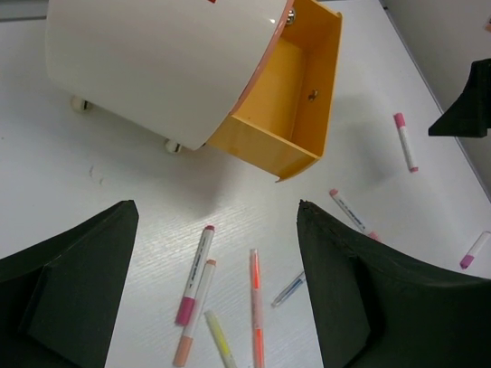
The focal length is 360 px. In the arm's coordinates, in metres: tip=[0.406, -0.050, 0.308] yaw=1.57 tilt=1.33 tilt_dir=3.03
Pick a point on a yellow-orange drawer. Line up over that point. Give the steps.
Yellow-orange drawer: at (297, 69)
Going straight down, the gripper lands at: (121, 284)
Offset right in the image ~ 0.190 m
Offset up in the image ~ 0.278 m
Image right, in the arm's axes = (cos(yaw), sin(yaw)) = (cos(1.57), sin(1.57)) = (0.001, 1.000)
Image up, in the arm's axes = (-sin(yaw), cos(yaw)) = (-1.000, 0.001)
Move = offset right * image right + offset up * image up = 0.190 * (0.001, 1.000) + 0.278 * (-1.000, 0.001) = (-0.278, 0.190) m
Target = tip + move = (0.406, -0.050) + (-0.278, 0.190) = (0.128, 0.140) m
Distance to move = sqrt((-0.278)**2 + 0.190**2) = 0.337 m
Lined up before the move (within 0.02 m)? 0.337 >= 0.02, so no
